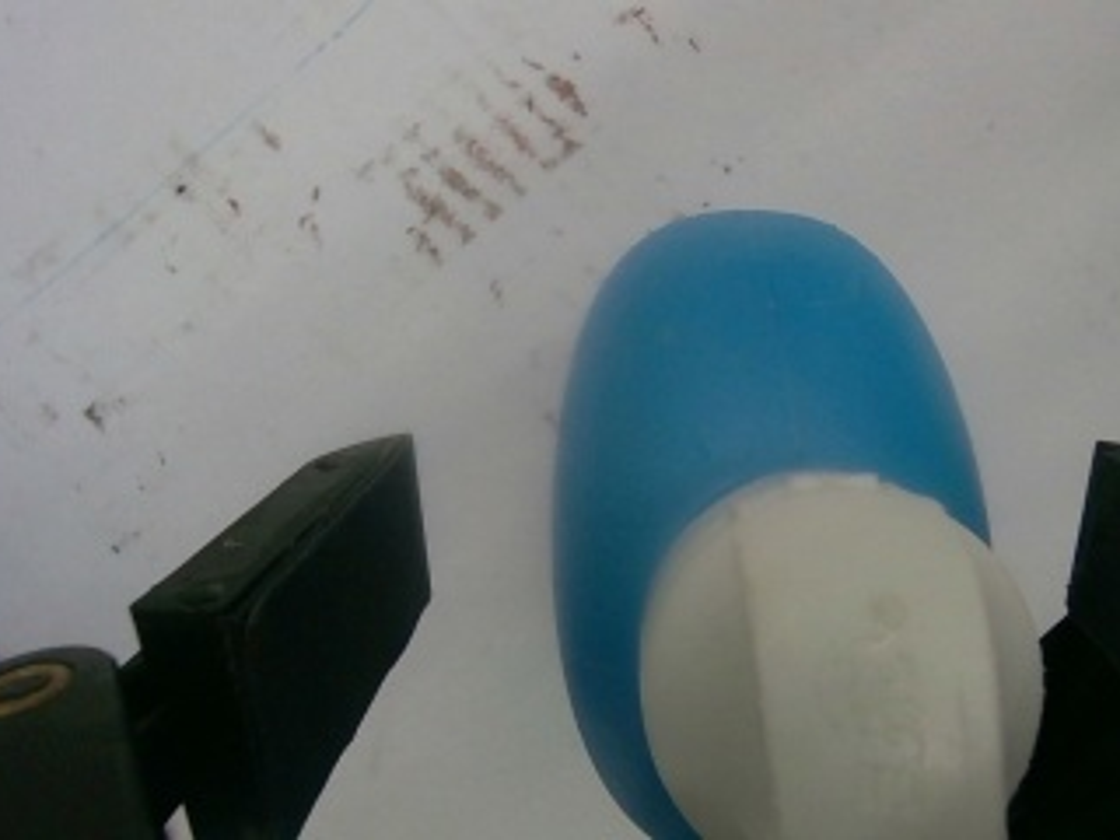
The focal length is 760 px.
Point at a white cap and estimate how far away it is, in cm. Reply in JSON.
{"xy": [838, 649], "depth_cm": 5.4}
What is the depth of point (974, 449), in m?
0.252
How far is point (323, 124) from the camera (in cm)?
23.9
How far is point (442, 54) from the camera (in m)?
0.240
